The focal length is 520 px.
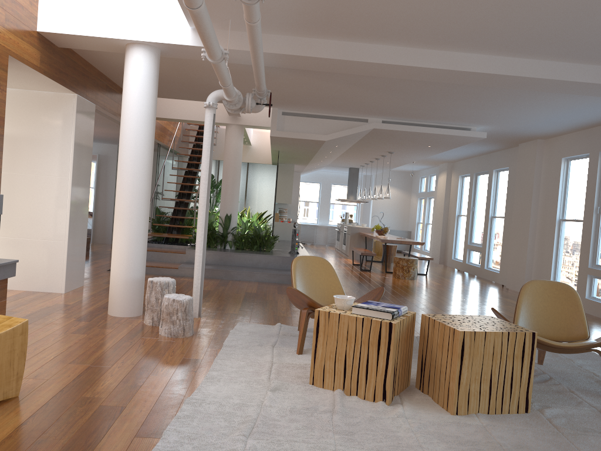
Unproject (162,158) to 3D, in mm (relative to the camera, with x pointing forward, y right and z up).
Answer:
(10948, -2907, 1401)

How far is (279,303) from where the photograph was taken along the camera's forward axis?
20.9ft

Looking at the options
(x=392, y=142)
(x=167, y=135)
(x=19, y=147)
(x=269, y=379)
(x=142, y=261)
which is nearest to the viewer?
(x=269, y=379)

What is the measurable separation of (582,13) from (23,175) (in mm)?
5716

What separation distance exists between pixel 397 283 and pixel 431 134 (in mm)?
2665

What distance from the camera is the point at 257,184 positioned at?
534 inches

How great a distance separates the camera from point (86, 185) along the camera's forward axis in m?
6.40

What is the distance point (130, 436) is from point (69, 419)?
386 mm

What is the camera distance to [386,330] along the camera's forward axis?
3.22 m

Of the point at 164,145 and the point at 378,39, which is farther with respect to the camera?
the point at 164,145

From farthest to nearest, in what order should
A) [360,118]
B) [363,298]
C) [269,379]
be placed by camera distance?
1. [360,118]
2. [363,298]
3. [269,379]

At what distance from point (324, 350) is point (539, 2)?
9.58 feet

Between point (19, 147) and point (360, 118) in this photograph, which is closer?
point (19, 147)

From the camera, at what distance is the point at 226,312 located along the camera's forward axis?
5605mm

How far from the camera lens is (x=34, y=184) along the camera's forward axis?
5.91 m

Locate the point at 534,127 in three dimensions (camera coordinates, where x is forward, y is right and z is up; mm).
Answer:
(7985, 3588, 1508)

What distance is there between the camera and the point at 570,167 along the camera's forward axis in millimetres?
8397

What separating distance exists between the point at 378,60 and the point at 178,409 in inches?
143

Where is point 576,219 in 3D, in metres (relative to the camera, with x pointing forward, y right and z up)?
(8.14, 4.31, 0.10)

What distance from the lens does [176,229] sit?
9.75 metres

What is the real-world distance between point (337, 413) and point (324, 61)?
341 centimetres

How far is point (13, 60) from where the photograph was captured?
179 inches

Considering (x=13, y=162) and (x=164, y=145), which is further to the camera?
(x=164, y=145)
